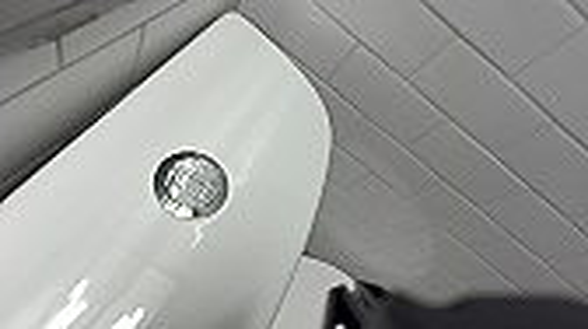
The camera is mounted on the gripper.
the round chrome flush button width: 53 millimeters
